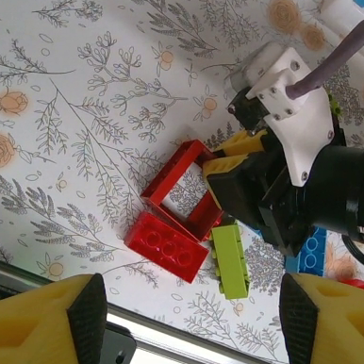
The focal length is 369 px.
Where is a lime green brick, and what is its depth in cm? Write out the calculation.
Pixel: (230, 259)
Edge pixels: (223, 223), (237, 298)
Size in pixels = √((237 - 223)² + (298 - 223)²) = 76 px
Real size ≈ 6.5 cm
Depth = focal length × real size / size in pixels = 369 × 6.5 / 76 = 31.6 cm
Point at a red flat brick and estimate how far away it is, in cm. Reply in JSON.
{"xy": [166, 245], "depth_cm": 30.3}
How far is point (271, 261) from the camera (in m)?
0.359
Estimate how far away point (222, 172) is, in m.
0.267
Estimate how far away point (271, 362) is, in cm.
35.4
